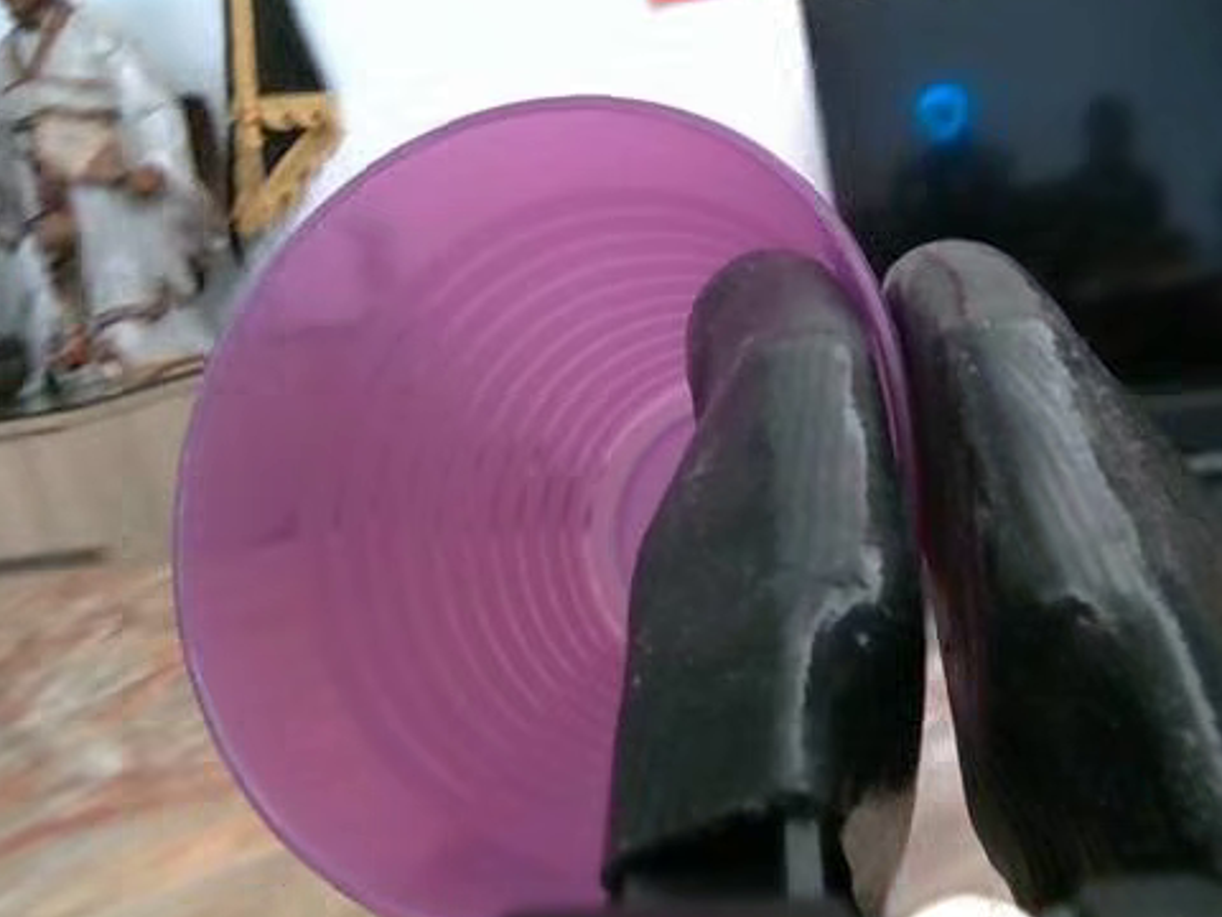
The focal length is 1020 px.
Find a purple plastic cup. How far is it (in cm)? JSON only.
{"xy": [444, 424], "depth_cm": 13.1}
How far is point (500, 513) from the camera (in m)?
0.140
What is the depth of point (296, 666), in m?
0.103
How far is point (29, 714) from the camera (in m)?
0.778
